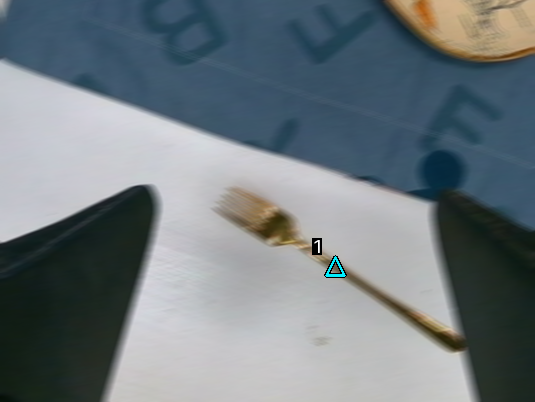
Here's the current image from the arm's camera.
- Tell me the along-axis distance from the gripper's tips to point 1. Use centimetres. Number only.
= 6.5
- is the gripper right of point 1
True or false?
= false
